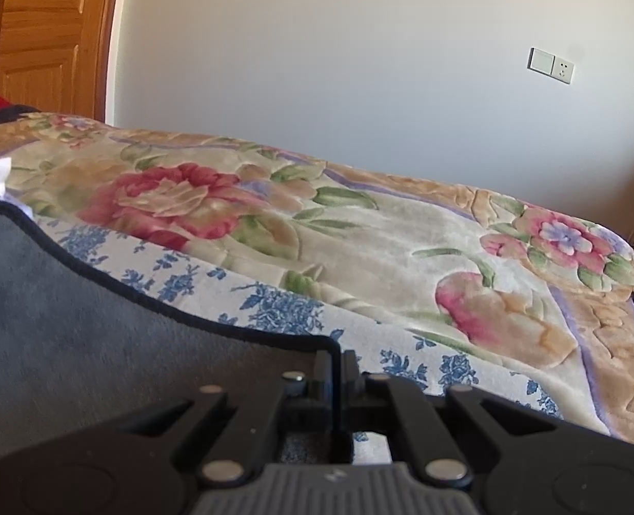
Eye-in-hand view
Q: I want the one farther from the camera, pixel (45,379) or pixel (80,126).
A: pixel (80,126)
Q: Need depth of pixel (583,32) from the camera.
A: 85.2 centimetres
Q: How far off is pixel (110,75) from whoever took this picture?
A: 140.8 centimetres
